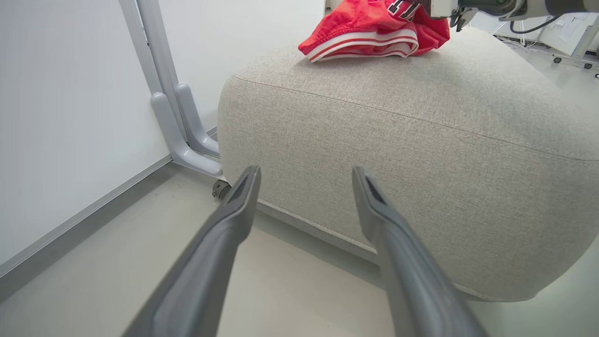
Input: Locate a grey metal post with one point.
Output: (173, 107)
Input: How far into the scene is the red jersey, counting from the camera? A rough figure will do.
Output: 27 cm
